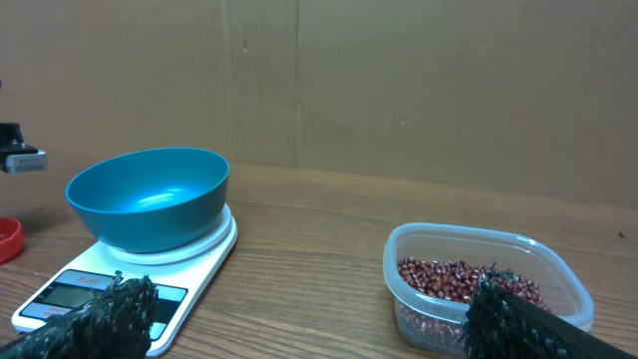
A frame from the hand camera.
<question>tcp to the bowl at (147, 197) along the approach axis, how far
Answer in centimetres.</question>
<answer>about 30.2cm</answer>
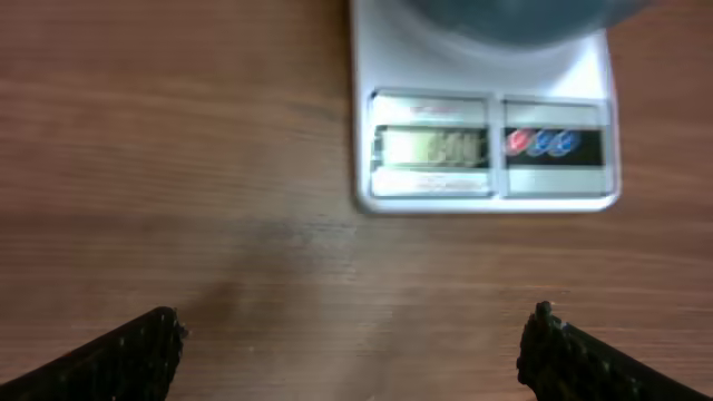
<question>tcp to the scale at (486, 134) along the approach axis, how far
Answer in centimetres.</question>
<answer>about 12.2cm</answer>
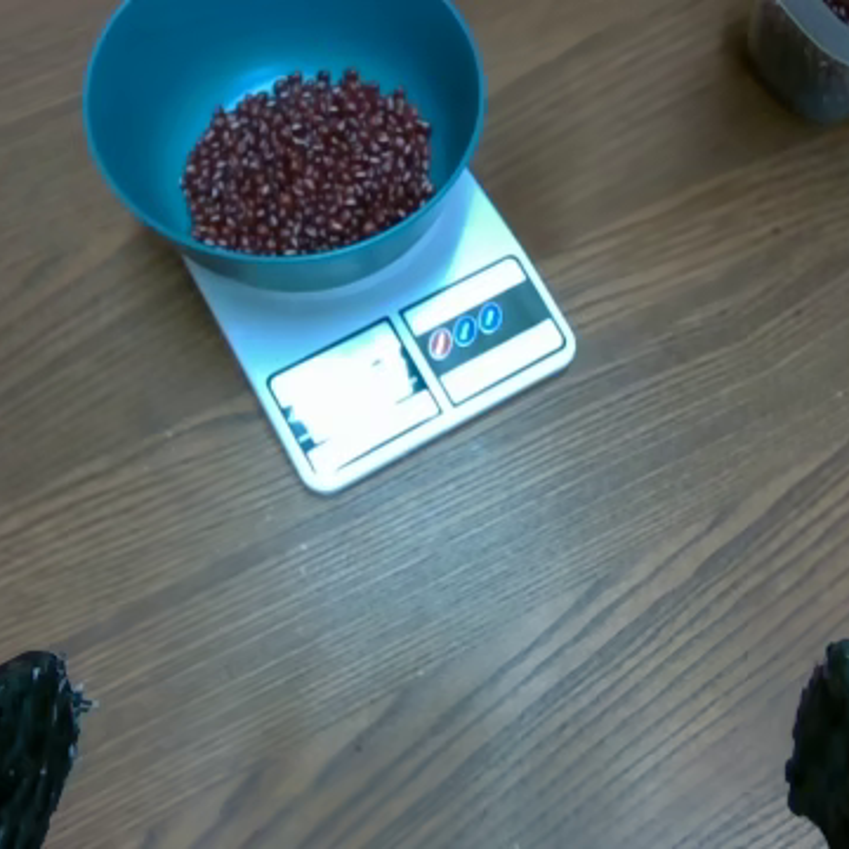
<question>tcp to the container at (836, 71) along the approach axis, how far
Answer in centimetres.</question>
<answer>about 37.4cm</answer>
